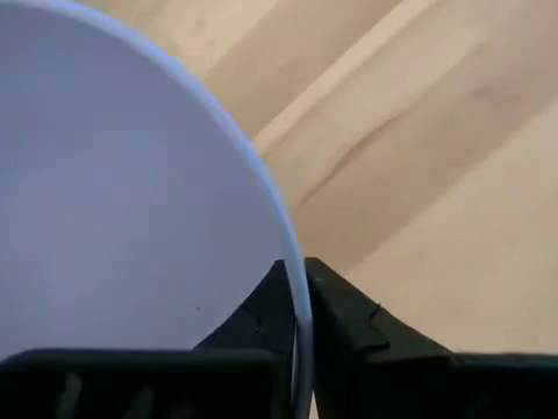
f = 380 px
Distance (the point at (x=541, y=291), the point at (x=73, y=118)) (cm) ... 21.8
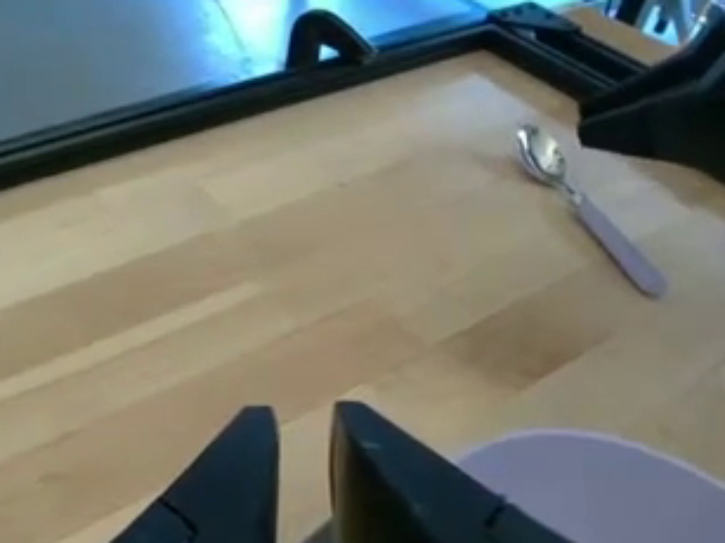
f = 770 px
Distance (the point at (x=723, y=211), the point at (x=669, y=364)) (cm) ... 17.2
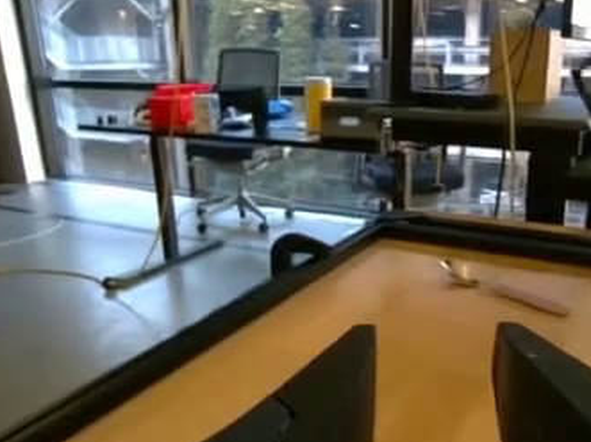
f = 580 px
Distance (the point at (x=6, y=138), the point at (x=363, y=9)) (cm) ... 270.1
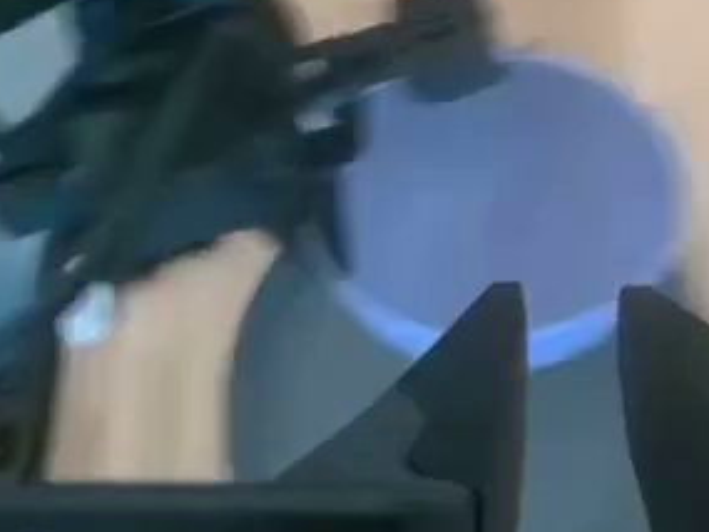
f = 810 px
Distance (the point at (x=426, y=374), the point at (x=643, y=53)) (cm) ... 42.2
